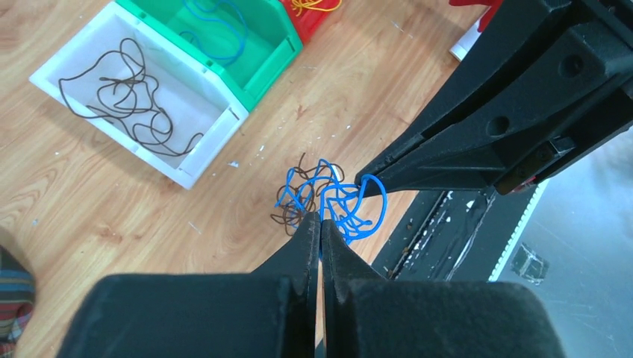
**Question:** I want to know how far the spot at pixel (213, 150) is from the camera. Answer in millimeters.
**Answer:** 385 mm

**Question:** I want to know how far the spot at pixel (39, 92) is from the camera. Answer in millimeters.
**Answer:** 390 mm

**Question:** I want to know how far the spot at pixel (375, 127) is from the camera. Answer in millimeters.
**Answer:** 469 mm

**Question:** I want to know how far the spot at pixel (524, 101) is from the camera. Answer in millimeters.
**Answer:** 129 mm

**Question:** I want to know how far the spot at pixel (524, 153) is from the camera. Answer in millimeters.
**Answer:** 157 mm

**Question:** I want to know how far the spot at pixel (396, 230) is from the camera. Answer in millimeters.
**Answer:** 454 mm

